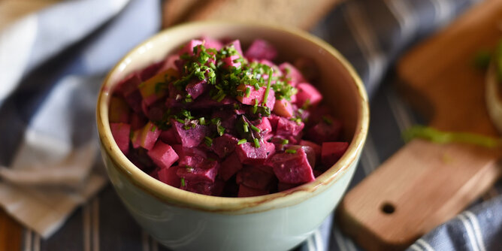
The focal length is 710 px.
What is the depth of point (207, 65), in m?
0.35
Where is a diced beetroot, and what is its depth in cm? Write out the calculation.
Location: (292, 167)
Endpoints: (269, 159), (312, 173)
Apparent span = √((312 - 269)² + (173 - 159)²) = 45 px
Real span ≈ 2.1 cm
Distance from the camera = focal length × real span / apparent span = 710 × 2.1 / 45 = 33.1 cm
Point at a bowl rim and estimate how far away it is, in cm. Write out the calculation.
Location: (222, 201)
Endpoints: (103, 147), (367, 134)
Apparent span = √((367 - 103)² + (147 - 134)²) = 264 px
Real span ≈ 11.9 cm
Distance from the camera = focal length × real span / apparent span = 710 × 11.9 / 264 = 32.0 cm
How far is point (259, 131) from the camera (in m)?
0.34
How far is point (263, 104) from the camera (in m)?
0.35
